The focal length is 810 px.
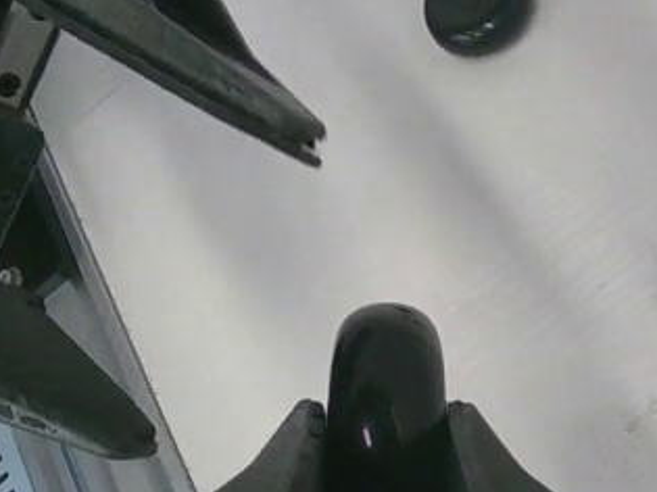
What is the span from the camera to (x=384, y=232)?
1.222ft

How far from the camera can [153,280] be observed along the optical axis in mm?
431

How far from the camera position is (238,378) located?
39.2 centimetres

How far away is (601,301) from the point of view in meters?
0.318

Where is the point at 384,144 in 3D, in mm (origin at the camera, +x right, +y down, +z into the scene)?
(27, -46, 383)

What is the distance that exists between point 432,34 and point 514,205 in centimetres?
8.7

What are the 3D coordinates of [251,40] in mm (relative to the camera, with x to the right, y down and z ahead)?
(-39, -106, 436)

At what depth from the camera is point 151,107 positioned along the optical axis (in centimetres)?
46.0

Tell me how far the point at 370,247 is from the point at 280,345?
0.063m

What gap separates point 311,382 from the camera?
0.372 meters

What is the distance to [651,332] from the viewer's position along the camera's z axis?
306 mm

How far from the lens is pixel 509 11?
13.83 inches

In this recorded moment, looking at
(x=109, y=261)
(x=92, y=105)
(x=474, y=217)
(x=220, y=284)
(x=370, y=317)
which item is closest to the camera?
(x=370, y=317)

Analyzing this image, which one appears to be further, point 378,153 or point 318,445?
point 378,153

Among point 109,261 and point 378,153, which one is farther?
point 109,261

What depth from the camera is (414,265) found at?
0.361 meters

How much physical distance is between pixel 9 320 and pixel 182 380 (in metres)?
0.227

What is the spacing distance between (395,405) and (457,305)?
0.220 metres

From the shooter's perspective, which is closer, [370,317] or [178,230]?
[370,317]

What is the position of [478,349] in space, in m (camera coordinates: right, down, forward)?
(0.064, 0.044, 0.338)

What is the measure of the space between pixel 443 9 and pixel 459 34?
0.015 m

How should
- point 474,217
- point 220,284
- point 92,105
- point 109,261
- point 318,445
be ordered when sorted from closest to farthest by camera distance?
1. point 318,445
2. point 474,217
3. point 220,284
4. point 109,261
5. point 92,105

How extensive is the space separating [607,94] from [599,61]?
0.016 m
